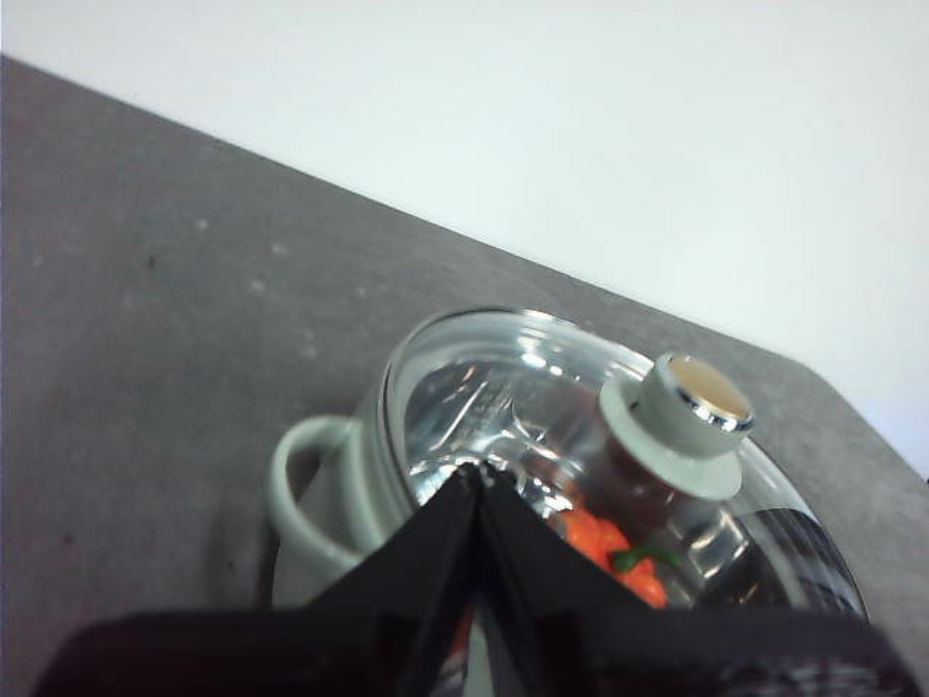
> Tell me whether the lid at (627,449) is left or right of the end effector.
right
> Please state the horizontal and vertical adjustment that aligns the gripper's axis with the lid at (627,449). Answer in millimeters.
right: 60 mm, down: 59 mm
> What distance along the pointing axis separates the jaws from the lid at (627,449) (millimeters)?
129 mm
